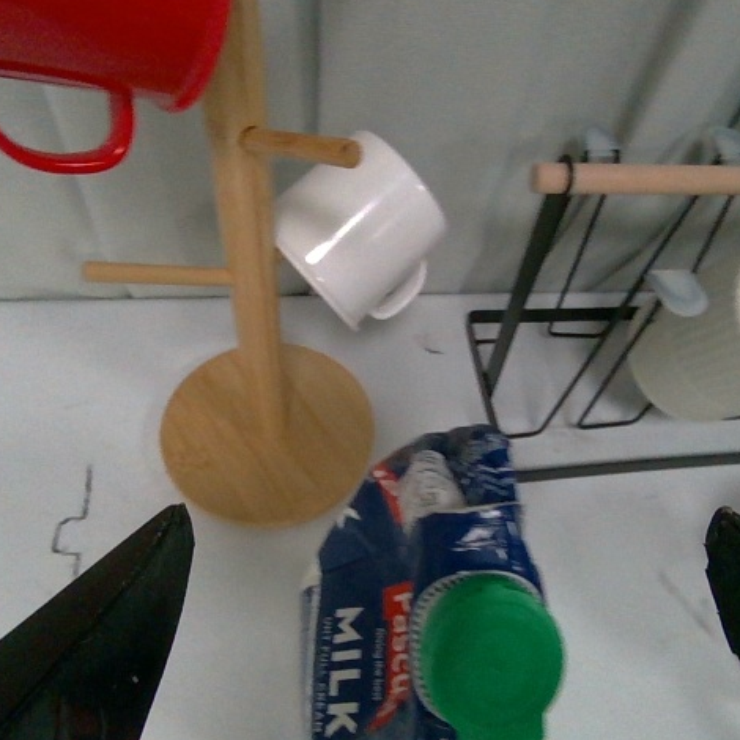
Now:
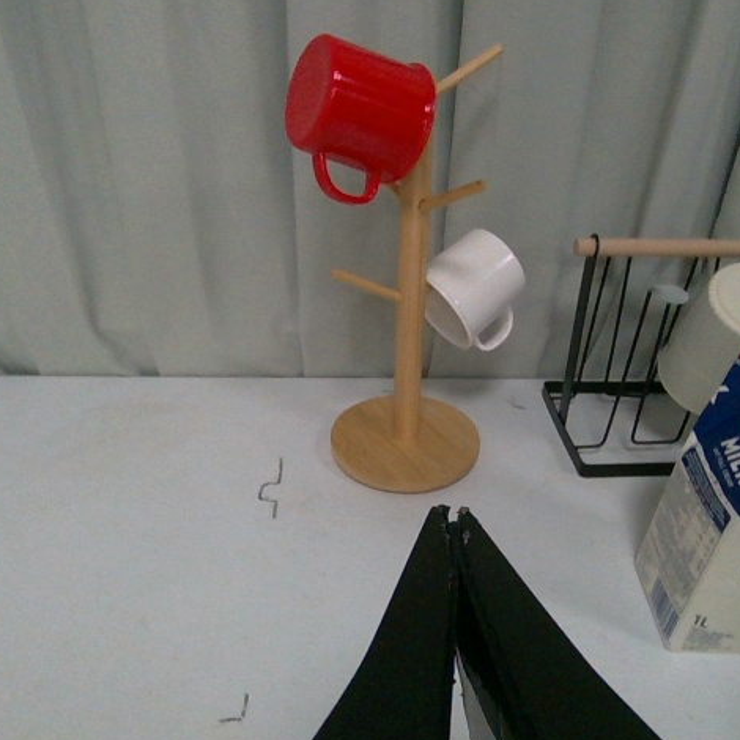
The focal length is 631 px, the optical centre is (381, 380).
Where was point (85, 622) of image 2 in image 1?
out of view
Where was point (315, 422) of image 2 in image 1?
[143, 393]
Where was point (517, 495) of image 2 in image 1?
hidden
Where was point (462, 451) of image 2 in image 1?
[347, 453]
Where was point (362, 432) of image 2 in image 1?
[206, 423]
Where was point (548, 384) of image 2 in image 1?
[476, 316]
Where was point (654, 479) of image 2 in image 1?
[599, 479]
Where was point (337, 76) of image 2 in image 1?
out of view
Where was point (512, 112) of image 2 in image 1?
out of view
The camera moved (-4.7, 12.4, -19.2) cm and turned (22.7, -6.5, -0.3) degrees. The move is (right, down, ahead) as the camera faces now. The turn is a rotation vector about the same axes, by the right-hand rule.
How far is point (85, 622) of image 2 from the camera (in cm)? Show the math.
Same point in image 1: out of view, so can't triangulate
Depth ~ 38.5 cm
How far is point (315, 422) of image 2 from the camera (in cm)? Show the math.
Same point in image 1: (143, 393)
Lens distortion: small
Corrected for the turn = (143, 393) rotated by (-22.7, 6.5, 0.3) degrees = (204, 653)
Parallax in y = 653 - 422 = 231 px
Pixels from centre = 653 - 380 = 273 px
Depth = (focal length * move down - pixels from centre * move ahead) / parallax = (631 * 12.4 - 273 * (-19.2)) / 231 = (7824.4 - (-5241.6)) / 231 = 13066 / 231 = 56.6 cm
